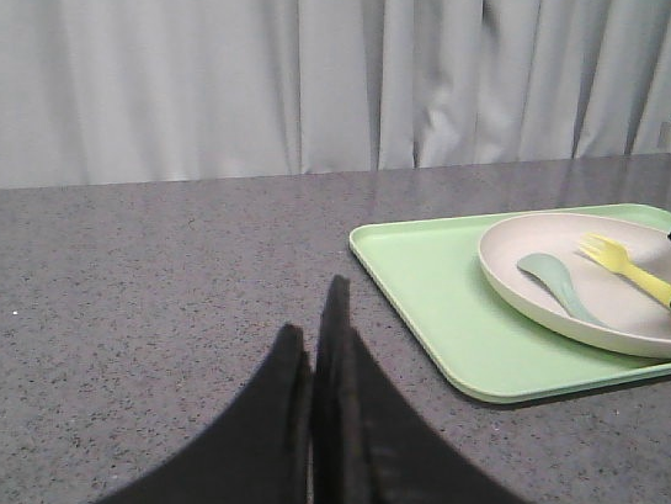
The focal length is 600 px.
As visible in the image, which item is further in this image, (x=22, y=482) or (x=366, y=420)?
(x=22, y=482)

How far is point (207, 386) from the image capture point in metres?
0.40

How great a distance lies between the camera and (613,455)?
363 millimetres

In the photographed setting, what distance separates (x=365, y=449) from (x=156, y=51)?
68.2cm

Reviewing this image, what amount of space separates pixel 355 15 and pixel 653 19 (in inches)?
17.60

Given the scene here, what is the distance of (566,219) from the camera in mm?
614

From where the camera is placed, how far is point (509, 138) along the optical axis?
34.15 inches

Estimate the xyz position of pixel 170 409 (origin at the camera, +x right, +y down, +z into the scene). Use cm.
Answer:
(-10.2, 9.8, 37.8)

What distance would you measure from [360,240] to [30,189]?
395 mm

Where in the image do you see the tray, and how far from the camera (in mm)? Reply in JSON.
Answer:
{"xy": [447, 297], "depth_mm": 513}

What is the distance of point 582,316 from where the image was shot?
1.584 ft

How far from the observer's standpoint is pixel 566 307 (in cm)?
49.2

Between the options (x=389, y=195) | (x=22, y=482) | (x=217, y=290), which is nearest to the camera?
(x=22, y=482)

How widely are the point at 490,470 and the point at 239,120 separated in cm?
52.2

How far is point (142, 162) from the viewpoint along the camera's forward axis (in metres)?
0.73

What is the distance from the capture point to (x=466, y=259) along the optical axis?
22.83 inches

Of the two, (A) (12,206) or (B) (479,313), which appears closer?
(B) (479,313)

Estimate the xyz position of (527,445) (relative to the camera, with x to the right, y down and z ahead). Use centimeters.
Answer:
(11.4, 11.4, 36.6)
